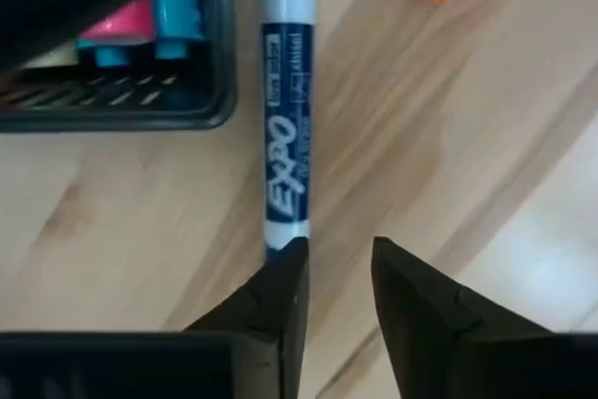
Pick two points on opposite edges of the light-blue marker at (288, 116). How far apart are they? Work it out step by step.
Real size ~ 1.5 cm
Edges: (264, 116), (310, 116)
Apparent size = 310 - 264 = 46 px
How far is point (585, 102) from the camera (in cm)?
15.2
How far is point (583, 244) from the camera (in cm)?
17.1
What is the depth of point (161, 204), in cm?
14.1
